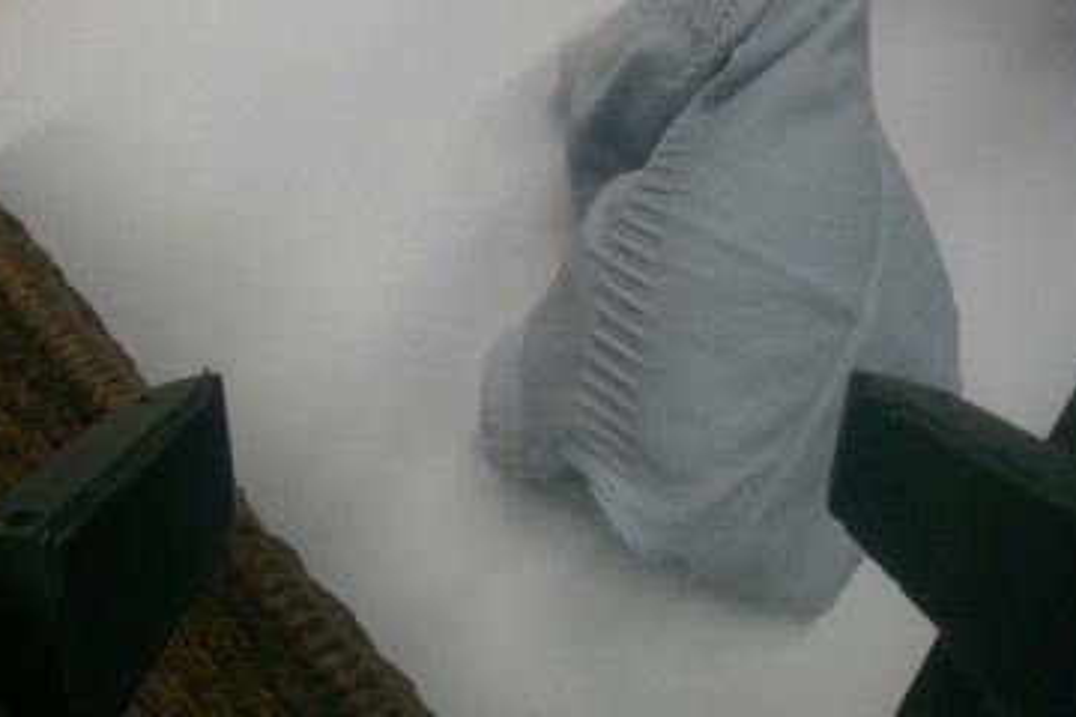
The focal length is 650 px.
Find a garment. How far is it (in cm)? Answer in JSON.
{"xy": [742, 297], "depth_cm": 16.4}
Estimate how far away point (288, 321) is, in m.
0.256
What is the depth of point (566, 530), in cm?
22.6
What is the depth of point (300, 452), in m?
0.235
